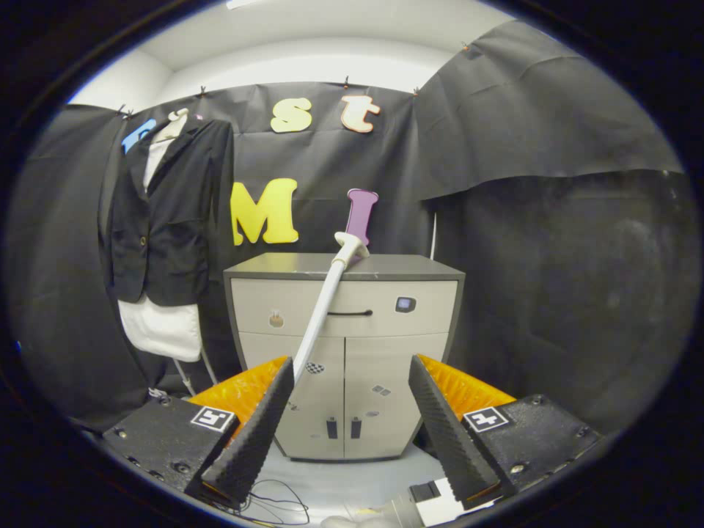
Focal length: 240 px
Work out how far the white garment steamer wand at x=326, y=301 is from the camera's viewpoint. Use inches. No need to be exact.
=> 18 inches.
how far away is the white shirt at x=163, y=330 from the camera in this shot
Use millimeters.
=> The camera is 503 millimeters from the white shirt at x=163, y=330.
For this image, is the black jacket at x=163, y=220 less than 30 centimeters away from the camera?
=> No.
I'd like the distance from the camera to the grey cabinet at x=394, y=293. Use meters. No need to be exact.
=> It's roughly 0.52 meters from the lens.
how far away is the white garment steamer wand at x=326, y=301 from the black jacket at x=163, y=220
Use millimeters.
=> Somewhere around 550 millimeters.
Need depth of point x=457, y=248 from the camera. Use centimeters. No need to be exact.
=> 95 centimeters or so.
